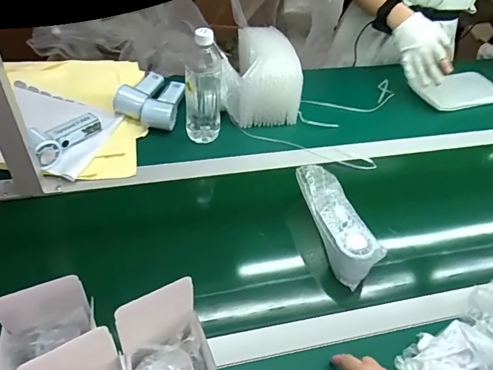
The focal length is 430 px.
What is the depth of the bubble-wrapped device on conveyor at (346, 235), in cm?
69.6
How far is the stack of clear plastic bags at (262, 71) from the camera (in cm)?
91.4
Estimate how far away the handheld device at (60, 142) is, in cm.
77.8
